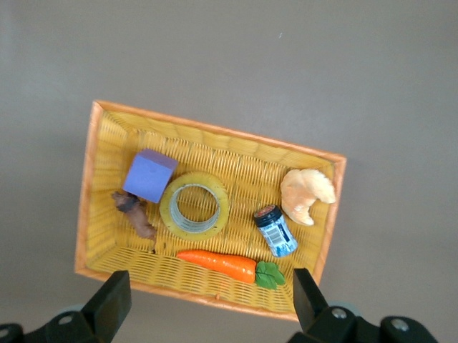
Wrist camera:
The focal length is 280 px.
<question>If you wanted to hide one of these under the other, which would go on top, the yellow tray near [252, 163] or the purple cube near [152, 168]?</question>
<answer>The yellow tray.</answer>
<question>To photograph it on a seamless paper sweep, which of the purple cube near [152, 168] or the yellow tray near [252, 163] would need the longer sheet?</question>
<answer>The yellow tray.</answer>
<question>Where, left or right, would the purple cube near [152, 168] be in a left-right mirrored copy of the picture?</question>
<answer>Right.</answer>
